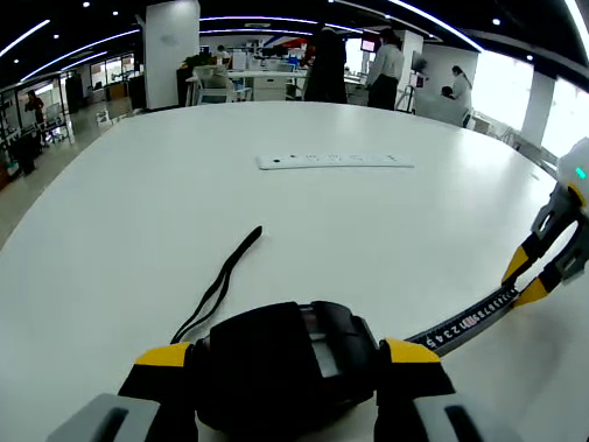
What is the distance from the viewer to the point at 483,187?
1.387 feet

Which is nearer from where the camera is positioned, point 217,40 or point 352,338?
point 352,338

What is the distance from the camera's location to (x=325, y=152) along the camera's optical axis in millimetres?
441

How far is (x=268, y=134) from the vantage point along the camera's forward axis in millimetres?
505

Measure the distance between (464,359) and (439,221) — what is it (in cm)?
19.8

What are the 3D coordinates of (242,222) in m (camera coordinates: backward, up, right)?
(-0.256, -0.001, -0.055)

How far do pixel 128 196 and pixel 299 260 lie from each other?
0.825 feet

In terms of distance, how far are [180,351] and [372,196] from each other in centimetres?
29.6

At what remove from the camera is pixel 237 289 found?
7.34 inches

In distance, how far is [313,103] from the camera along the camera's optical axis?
2.927 ft

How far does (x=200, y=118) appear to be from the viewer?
625 mm

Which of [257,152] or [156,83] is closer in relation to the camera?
[257,152]

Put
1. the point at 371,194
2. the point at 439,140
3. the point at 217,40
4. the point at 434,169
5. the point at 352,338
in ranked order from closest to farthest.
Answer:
the point at 352,338, the point at 371,194, the point at 434,169, the point at 439,140, the point at 217,40

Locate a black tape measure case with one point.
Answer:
(282, 376)

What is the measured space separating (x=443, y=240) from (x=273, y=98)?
9.964 ft

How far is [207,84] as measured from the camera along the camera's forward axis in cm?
239.3

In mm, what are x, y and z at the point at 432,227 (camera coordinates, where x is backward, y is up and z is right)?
(-277, -7, 174)

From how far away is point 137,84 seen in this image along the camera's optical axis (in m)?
3.967
